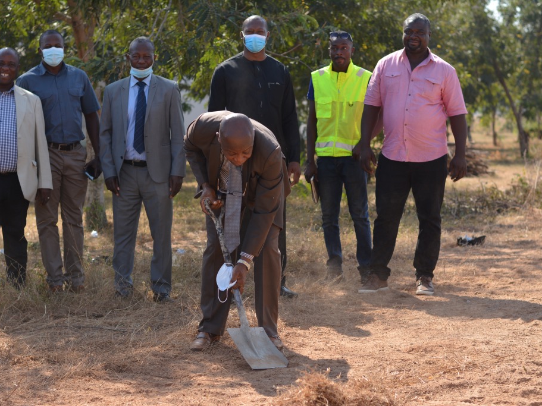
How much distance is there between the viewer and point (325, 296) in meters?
11.1

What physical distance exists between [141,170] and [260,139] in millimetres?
3078

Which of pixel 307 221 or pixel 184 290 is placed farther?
pixel 307 221

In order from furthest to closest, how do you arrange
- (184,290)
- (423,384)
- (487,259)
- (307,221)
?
(307,221)
(487,259)
(184,290)
(423,384)

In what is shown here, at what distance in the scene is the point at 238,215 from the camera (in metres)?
8.05

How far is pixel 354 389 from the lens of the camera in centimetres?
677

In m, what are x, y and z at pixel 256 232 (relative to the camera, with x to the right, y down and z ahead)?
(-0.08, 0.16, 7.74)

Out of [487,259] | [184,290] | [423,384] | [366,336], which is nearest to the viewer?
[423,384]

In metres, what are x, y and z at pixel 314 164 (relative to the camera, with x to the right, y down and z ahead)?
(0.36, -0.32, 11.74)

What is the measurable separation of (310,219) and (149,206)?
300 inches

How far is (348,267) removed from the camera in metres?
13.3

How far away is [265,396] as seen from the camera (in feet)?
23.1

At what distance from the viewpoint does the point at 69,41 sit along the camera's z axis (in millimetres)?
19214

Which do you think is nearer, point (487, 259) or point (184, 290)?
point (184, 290)

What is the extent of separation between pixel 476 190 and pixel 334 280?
1187 centimetres

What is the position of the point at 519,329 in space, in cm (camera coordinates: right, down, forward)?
(160, 81, 912)

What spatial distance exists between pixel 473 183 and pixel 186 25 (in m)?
13.6

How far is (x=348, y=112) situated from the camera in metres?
11.5

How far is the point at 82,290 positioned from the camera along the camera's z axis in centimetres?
1092

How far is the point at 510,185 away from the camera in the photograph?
21848mm

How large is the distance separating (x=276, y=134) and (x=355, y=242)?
4894 millimetres

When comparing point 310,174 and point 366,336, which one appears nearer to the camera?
point 366,336

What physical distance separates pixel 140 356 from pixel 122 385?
856 mm
